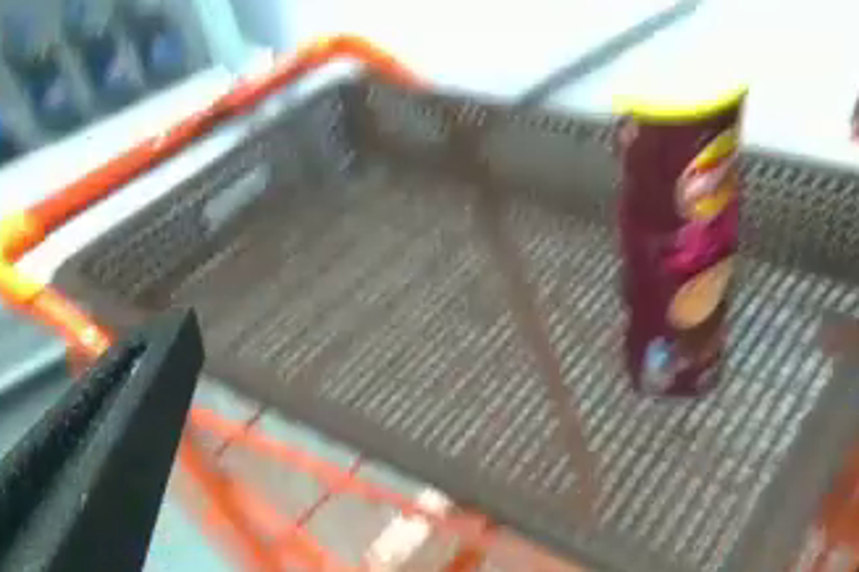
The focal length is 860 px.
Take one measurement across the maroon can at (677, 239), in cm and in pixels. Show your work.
Real size ~ 6.1 cm
Opposite edges: (622, 237), (737, 243)
Apparent size = sqrt((737 - 622)**2 + (243 - 237)**2) = 115 px
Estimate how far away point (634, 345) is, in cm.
51.0
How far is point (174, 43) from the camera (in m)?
1.882
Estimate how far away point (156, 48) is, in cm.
188.1
